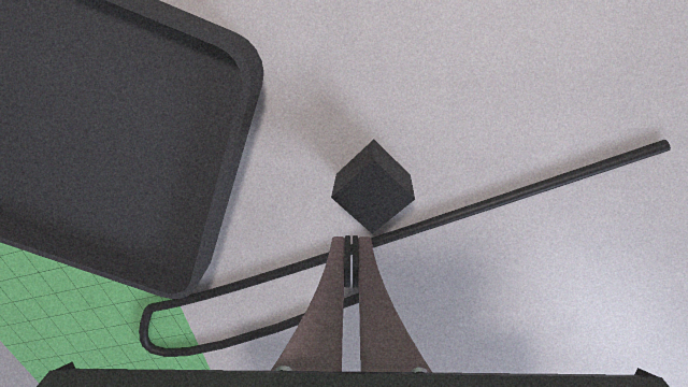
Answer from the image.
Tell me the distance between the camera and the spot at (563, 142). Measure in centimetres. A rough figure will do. About 19 cm
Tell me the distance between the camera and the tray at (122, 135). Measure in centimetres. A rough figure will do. About 20 cm
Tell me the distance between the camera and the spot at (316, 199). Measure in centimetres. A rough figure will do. About 22 cm
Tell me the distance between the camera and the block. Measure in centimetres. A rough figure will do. About 18 cm
